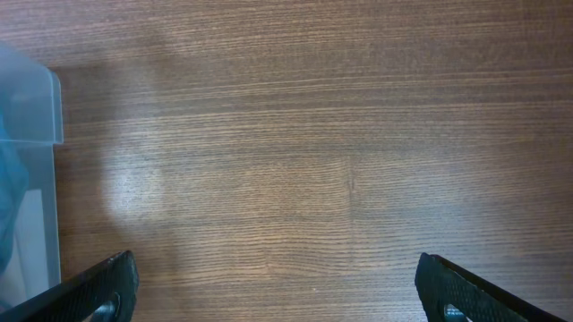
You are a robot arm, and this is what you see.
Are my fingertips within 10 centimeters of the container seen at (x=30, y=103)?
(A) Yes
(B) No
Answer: (B)
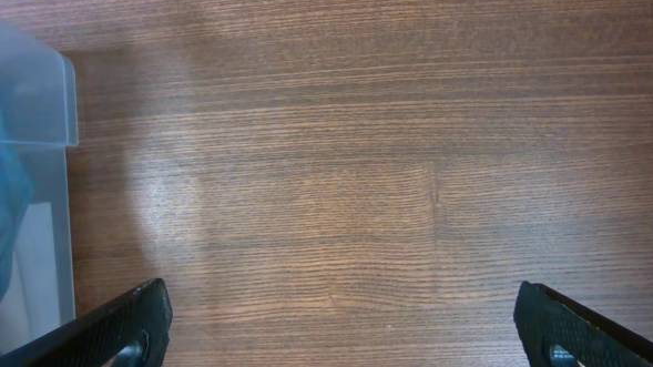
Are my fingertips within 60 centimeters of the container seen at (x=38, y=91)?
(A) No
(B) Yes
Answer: (B)
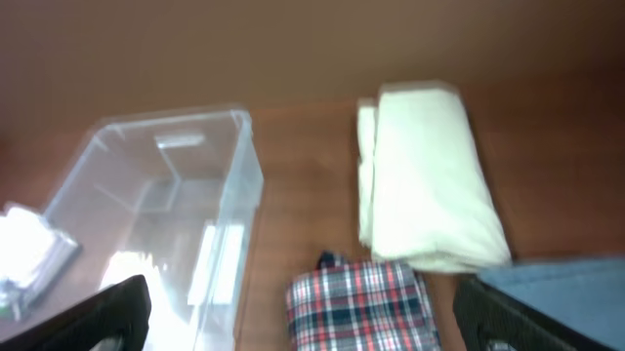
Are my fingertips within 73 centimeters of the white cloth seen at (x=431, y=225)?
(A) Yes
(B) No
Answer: (A)
